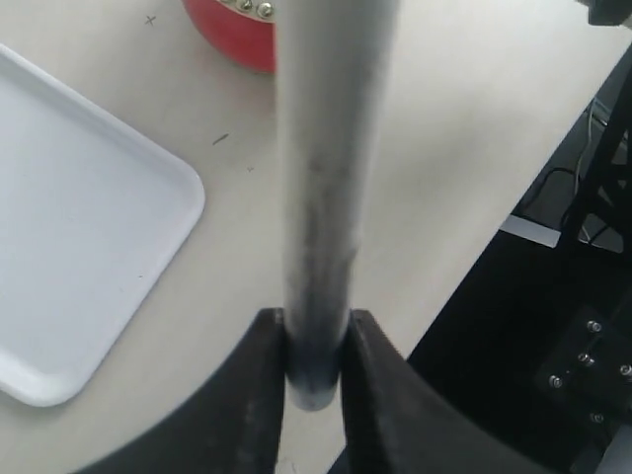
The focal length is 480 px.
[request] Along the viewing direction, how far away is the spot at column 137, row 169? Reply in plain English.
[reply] Depth: 14.2 in.
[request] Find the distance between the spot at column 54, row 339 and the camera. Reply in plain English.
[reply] It's roughly 13.6 in from the lens.
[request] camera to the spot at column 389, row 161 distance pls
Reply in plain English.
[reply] Roughly 15.2 in.
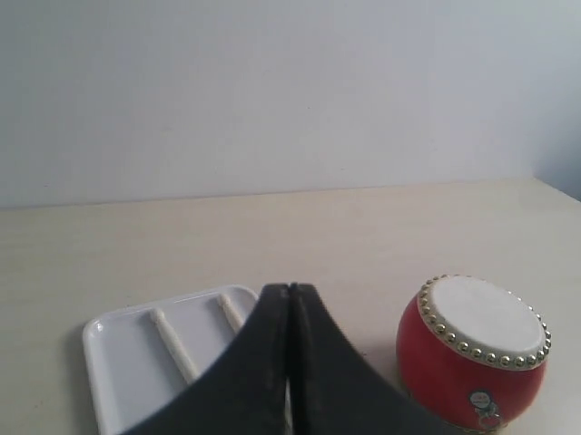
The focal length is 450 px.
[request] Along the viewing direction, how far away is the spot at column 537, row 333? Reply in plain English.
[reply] Depth: 16.3 in.
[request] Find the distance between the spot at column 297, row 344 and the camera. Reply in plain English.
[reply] It's roughly 3.5 in from the lens.
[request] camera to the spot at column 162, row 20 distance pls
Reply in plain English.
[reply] Roughly 22.9 in.
